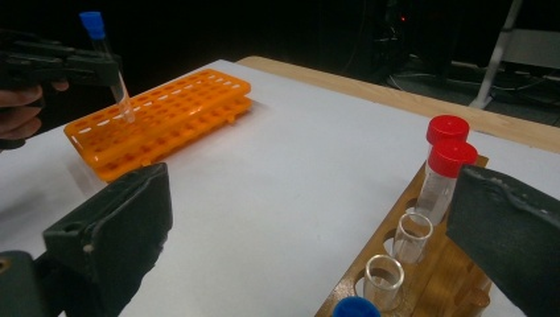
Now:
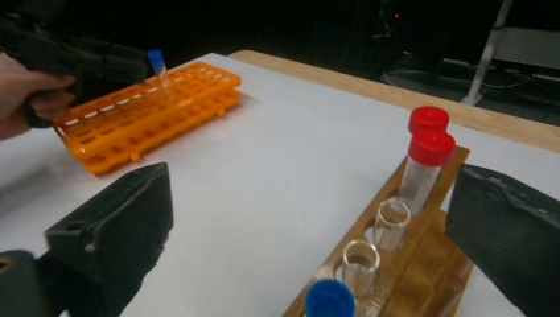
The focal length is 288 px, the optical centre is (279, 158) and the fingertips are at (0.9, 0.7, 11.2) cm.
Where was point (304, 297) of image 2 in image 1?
[330, 314]
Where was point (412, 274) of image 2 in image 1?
[432, 285]
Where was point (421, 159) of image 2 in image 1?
[443, 170]
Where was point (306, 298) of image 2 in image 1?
[333, 315]
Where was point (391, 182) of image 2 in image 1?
[409, 192]
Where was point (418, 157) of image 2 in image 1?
[438, 169]
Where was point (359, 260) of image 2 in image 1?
[381, 274]
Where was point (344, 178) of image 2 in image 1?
[356, 186]
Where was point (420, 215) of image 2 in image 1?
[440, 227]
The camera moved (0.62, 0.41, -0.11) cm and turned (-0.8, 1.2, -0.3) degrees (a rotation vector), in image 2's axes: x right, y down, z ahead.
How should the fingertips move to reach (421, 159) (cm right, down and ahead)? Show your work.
Match in image 1: (443, 170)
Lens distortion: small
With the camera's turn undone = (443, 170) rotated by (0.8, -1.2, 0.3) degrees = (435, 167)
Shift in x = 435 − 421 = 14 px
Pixels from centre = 435 − 279 = 156 px
Depth = (focal length × move right − pixels from centre × move ahead) / shift = (288 × 0.62 − 156 × (-0.11)) / 14 = (178.56 − (-17.16)) / 14 = 195.72 / 14 = 14.0 cm
Right of the camera = (x − centre x) × depth / focal length = (421 − 279) × 14.0 / 288 = 6.9 cm
Down from the camera = (y − centre y) × depth / focal length = (159 − 158) × 14.0 / 288 = 0.0 cm
From the fingertips = (right, down, depth) − fingertips = (6.9, 0.0, 14.0) − (0.9, 0.7, 11.2) = (6.0, -0.7, 2.8) cm
Between the fingers? no
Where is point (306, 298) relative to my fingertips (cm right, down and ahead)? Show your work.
Match in image 1: (333, 315)
Lens distortion: small
With the camera's turn undone = (333, 315) rotated by (0.8, -1.2, 0.3) degrees = (326, 310)
Shift in x = 326 − 306 = 20 px
Pixels from centre = 326 − 279 = 47 px
Depth = (focal length × move right − pixels from centre × move ahead) / shift = (288 × 0.62 − 47 × (-0.11)) / 20 = (178.56 − (-5.17)) / 20 = 183.73 / 20 = 9.2 cm
Right of the camera = (x − centre x) × depth / focal length = (306 − 279) × 9.2 / 288 = 0.9 cm
Down from the camera = (y − centre y) × depth / focal length = (298 − 158) × 9.2 / 288 = 4.5 cm
From the fingertips = (right, down, depth) − fingertips = (0.9, 4.5, 9.2) − (0.9, 0.7, 11.2) = (0.0, 3.8, -2.0) cm
Between the fingers? no
